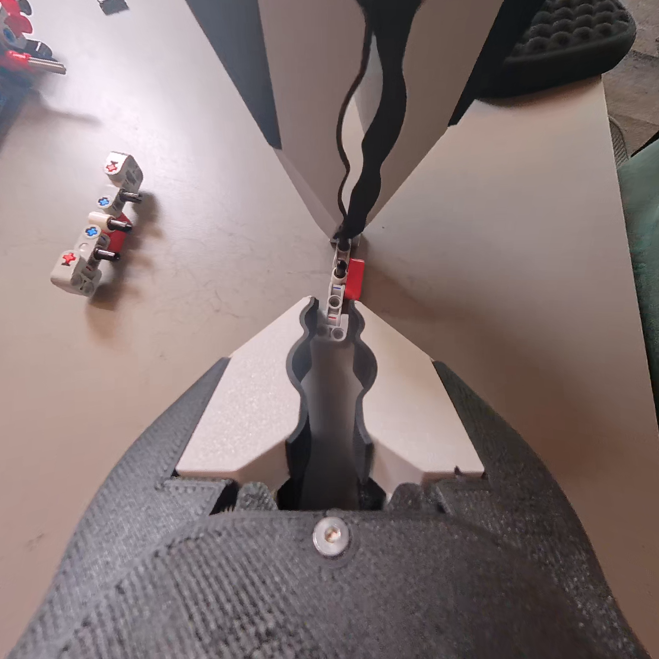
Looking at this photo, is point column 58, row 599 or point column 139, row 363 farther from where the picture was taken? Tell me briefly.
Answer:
Looks like point column 139, row 363.
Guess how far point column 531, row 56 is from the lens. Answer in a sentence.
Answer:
Point column 531, row 56 sits about 20.5 centimetres away.
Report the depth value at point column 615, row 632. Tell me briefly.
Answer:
Maybe 4.3 centimetres.
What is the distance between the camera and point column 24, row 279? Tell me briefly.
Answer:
Looks like 14.3 centimetres.
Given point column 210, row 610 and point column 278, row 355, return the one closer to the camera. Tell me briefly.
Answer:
point column 210, row 610
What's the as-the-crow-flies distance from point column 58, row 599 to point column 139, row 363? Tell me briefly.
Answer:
10.5 centimetres
